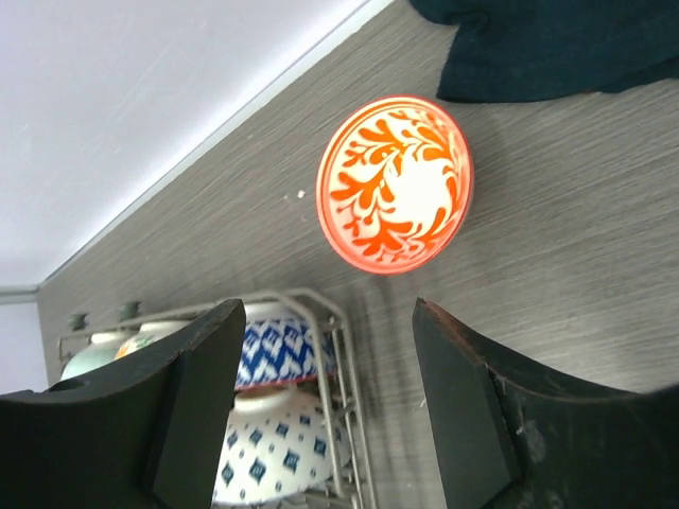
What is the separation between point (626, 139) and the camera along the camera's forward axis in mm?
240

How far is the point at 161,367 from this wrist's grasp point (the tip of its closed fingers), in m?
0.073

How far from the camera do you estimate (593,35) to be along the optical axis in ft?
0.739

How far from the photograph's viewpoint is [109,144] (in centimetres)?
46.3

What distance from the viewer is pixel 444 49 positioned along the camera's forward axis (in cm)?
30.5

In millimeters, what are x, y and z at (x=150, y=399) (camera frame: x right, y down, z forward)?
(-33, 25, 75)

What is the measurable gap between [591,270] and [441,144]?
0.399 feet

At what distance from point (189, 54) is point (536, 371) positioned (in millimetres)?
391

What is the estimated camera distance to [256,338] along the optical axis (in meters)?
0.283

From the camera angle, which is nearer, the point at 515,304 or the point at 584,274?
the point at 584,274

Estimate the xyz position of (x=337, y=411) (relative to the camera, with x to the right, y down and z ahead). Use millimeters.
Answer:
(3, 117, 319)

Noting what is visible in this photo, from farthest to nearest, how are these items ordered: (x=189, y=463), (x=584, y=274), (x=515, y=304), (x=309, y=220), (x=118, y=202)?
(x=118, y=202) → (x=309, y=220) → (x=515, y=304) → (x=584, y=274) → (x=189, y=463)

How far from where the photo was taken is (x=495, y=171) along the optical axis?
0.285 metres

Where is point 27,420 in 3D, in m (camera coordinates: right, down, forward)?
(-0.035, 0.018, 0.046)

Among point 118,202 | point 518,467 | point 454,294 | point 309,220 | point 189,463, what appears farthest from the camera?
point 118,202

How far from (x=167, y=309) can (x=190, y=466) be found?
1.546 ft

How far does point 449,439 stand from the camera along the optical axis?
0.106 meters

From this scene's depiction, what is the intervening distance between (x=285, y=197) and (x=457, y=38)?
19.9 cm

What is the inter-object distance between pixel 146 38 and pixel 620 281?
15.32 inches

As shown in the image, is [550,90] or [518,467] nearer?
[518,467]

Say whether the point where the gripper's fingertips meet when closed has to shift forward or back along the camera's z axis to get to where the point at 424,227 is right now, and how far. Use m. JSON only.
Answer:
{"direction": "forward", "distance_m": 0.146}

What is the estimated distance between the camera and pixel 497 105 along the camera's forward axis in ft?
0.928

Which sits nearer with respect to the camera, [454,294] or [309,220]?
[454,294]

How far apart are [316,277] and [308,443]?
14.6 cm

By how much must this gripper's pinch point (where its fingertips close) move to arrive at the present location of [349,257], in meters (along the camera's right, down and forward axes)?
(0.013, -0.019, 0.136)

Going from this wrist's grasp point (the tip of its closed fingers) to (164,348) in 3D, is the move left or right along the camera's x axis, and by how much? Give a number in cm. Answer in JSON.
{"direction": "left", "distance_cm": 3.7}

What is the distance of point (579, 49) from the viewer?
0.234m
